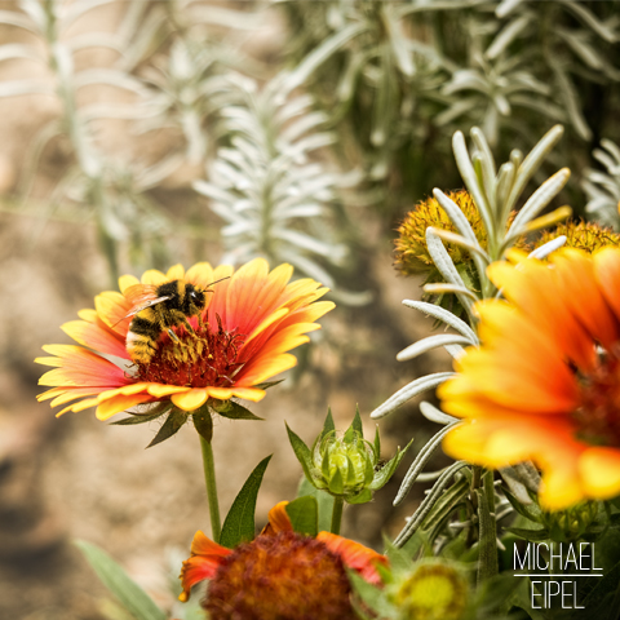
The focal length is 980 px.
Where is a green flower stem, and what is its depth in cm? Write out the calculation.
Position in the image: (211, 488)
Endpoints: (203, 437), (217, 541)
Span in pixels = sqrt((217 - 203)**2 + (541 - 437)**2) = 105 px
Physical span ~ 1.9 cm
Depth = focal length * physical span / span in pixels = 980 * 1.9 / 105 = 17.7 cm
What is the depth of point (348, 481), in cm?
17.2
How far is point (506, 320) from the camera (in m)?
0.139
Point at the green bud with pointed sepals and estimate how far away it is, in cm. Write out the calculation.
Position in the image: (345, 461)
Endpoints: (291, 443), (390, 477)
Span in pixels = sqrt((390 - 291)**2 + (477 - 443)**2) = 105 px
Physical span ~ 1.9 cm
Depth = focal length * physical span / span in pixels = 980 * 1.9 / 105 = 17.7 cm
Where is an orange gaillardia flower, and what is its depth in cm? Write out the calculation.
Position in the image: (189, 344)
Endpoints: (39, 380), (331, 302)
Span in pixels = sqrt((331 - 39)**2 + (380 - 302)**2) = 302 px
Physical span ~ 6.2 cm
Depth = focal length * physical span / span in pixels = 980 * 6.2 / 302 = 20.1 cm
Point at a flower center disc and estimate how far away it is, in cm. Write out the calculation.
Position in the image: (195, 358)
Endpoints: (137, 370), (242, 344)
Span in pixels = sqrt((242 - 137)**2 + (370 - 344)**2) = 108 px
Physical span ~ 2.3 cm
Depth = focal length * physical span / span in pixels = 980 * 2.3 / 108 = 20.9 cm
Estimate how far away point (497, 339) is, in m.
0.137
